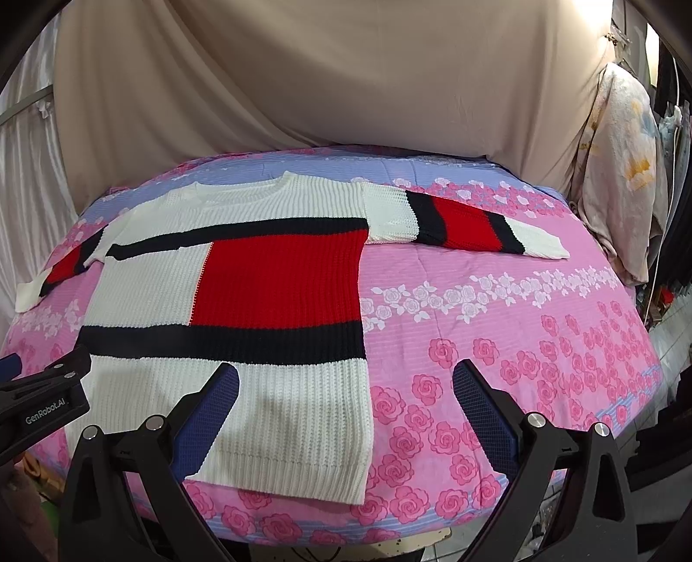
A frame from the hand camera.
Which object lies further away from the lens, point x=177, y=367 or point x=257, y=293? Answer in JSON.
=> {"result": "point x=257, y=293"}
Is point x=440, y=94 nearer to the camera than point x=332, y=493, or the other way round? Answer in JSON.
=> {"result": "point x=332, y=493"}
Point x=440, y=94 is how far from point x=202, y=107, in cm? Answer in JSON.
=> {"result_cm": 59.1}
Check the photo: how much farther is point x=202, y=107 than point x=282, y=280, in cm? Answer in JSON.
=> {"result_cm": 18.3}
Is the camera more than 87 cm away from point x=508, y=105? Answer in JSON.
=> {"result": false}
